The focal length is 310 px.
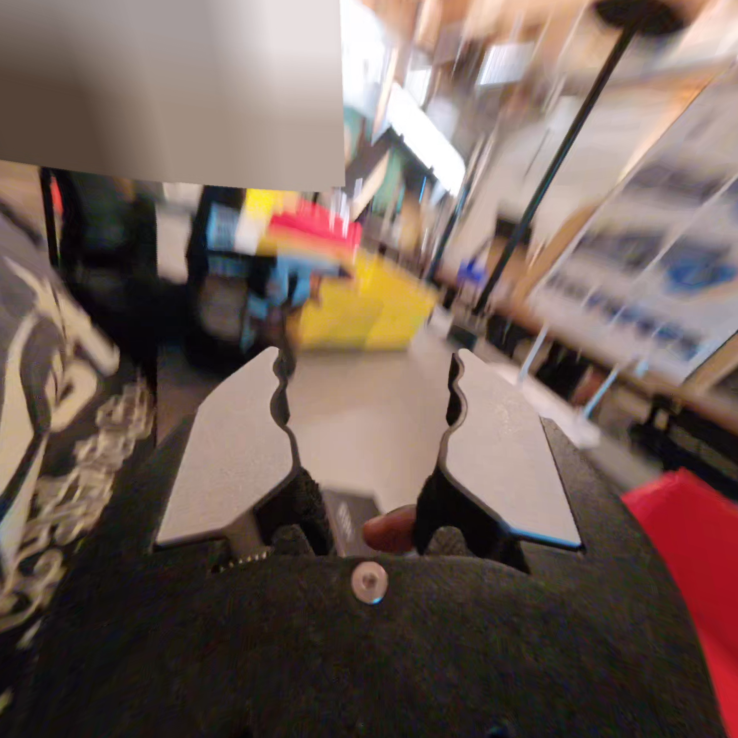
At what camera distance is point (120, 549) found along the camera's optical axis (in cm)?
5.8

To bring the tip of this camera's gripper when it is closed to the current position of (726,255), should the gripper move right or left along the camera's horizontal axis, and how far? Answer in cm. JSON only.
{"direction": "right", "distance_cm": 51.4}

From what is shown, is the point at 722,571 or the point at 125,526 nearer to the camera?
the point at 125,526

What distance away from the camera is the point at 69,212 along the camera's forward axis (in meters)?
0.827

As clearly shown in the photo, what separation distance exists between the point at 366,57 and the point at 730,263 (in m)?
5.739

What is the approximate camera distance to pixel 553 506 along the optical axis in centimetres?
6.6

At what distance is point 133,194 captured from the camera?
32.15 inches

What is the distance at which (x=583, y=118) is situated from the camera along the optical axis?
4.605ft

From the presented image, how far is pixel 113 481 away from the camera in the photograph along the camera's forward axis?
19.8 centimetres

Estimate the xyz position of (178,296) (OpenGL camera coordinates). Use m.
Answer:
(-0.196, 0.074, -0.320)

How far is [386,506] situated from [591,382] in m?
2.767

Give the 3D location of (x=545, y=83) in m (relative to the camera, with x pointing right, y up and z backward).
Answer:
(1.922, 3.102, -3.370)

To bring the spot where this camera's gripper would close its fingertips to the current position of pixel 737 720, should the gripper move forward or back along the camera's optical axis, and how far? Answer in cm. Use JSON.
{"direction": "forward", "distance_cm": 8.5}

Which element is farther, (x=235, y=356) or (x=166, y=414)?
(x=235, y=356)

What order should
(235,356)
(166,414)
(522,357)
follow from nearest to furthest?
1. (166,414)
2. (235,356)
3. (522,357)

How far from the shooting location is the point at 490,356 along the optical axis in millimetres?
818

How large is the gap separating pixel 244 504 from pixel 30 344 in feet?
0.686

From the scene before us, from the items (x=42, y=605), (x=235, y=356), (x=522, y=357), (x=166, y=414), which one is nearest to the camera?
(x=42, y=605)

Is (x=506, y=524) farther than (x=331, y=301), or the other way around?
(x=331, y=301)

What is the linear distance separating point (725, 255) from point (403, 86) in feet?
19.183

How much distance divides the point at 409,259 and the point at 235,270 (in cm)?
265.6

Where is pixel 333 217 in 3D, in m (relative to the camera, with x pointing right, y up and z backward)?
(-0.135, 0.570, -1.163)

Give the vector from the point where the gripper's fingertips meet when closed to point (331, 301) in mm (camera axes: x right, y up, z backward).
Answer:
(-55, 90, -309)

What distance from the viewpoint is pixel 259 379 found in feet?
0.341

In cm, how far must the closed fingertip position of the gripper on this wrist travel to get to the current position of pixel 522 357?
350.3

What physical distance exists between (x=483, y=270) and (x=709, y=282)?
1.943 meters

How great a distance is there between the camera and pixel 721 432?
4.135 feet
